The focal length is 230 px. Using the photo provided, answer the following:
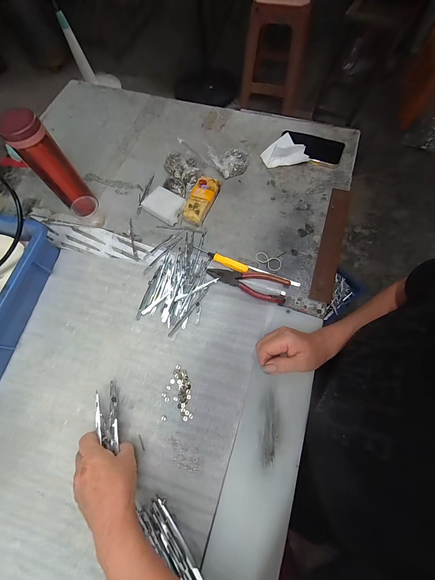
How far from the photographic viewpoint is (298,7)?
959mm

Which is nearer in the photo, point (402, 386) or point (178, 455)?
point (402, 386)

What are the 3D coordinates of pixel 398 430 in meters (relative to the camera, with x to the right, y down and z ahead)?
(0.152, 0.118, 0.195)

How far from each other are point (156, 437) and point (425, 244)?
1.30 m

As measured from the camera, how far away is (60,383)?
385 millimetres

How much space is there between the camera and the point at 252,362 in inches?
14.69

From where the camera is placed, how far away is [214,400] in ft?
1.20

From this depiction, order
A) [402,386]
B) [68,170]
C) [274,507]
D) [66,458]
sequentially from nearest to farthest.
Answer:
1. [402,386]
2. [274,507]
3. [66,458]
4. [68,170]

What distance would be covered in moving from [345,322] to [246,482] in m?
0.27

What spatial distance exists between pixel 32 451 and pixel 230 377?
0.32 m

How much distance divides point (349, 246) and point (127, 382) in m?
1.09

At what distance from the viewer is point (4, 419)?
36.7cm

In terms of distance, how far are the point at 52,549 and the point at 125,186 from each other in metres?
0.62

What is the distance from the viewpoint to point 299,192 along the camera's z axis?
489mm

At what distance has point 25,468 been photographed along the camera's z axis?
34.7cm

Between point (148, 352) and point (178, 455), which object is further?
point (148, 352)

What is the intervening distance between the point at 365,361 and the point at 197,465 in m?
0.27

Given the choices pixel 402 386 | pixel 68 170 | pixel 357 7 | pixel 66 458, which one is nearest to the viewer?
pixel 402 386

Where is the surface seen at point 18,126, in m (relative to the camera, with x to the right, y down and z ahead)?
(-0.291, -0.239, 0.338)

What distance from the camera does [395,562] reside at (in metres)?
0.26

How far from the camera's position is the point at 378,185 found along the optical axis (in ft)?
3.69

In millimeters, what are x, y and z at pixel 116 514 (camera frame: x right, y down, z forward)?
(-109, 243, 251)

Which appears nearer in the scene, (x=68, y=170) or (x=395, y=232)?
(x=68, y=170)
